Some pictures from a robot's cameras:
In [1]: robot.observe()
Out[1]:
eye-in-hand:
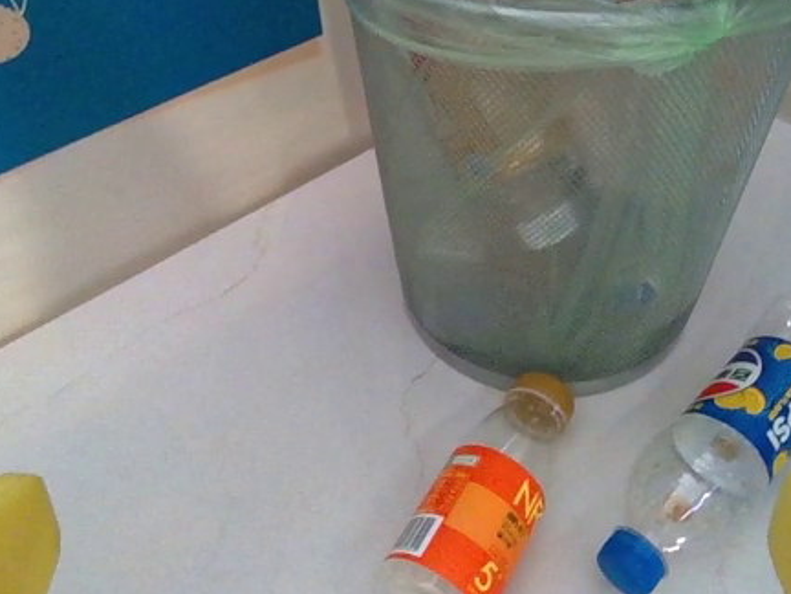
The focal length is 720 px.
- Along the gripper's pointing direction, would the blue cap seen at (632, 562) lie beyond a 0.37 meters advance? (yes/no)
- No
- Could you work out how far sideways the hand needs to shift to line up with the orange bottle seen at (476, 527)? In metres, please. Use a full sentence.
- With respect to the gripper tips, the lateral displacement of the orange bottle seen at (476, 527) is 0.035 meters right.
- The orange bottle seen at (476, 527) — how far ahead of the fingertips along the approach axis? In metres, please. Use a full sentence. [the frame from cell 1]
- Along the tool axis, the orange bottle seen at (476, 527) sits beyond the tool tip by 0.187 meters.
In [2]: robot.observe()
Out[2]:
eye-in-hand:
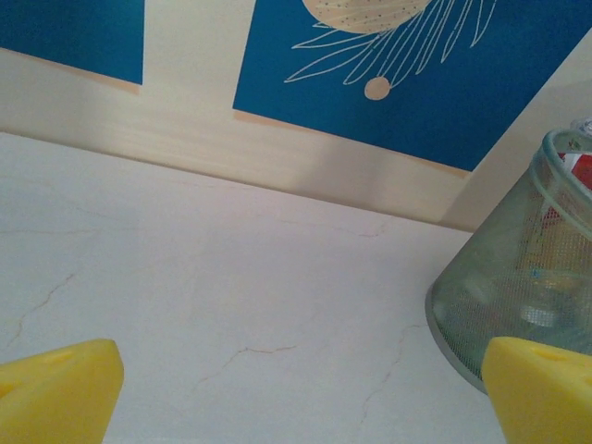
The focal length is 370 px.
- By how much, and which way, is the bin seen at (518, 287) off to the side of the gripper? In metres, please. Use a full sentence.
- Seen from the wrist camera, the bin seen at (518, 287) is offset from the fingertips by 0.237 meters right.
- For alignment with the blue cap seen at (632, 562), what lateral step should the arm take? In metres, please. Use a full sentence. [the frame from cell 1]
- The sideways correction needed to align the end effector with the blue cap seen at (632, 562) is 0.111 meters right.
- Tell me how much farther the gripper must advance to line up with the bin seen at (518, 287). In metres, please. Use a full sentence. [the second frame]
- Counting only the direction the gripper points, the bin seen at (518, 287) is ahead of the jaw tips by 0.254 meters.
